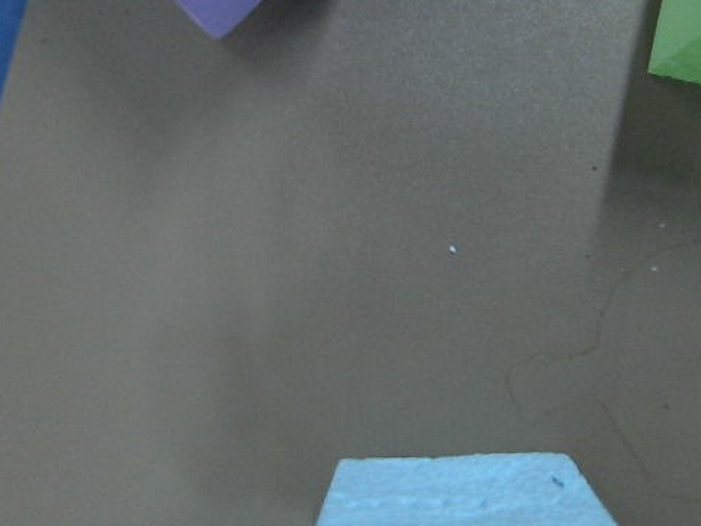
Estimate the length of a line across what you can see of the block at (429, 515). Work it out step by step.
Physical size ≈ 5.6 cm
Edges: (319, 515), (608, 515)
Size in the image = 608 − 319 = 289 px
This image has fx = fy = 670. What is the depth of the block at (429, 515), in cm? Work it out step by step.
Depth = focal length × physical size / size in the image = 670 × 5.6 / 289 = 13.0 cm
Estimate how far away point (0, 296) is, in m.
0.177
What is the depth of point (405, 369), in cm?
17.5
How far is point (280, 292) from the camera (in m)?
0.176
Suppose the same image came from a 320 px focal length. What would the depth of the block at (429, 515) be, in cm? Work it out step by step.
Depth = focal length × physical size / size in the image = 320 × 5.6 / 289 = 6.2 cm
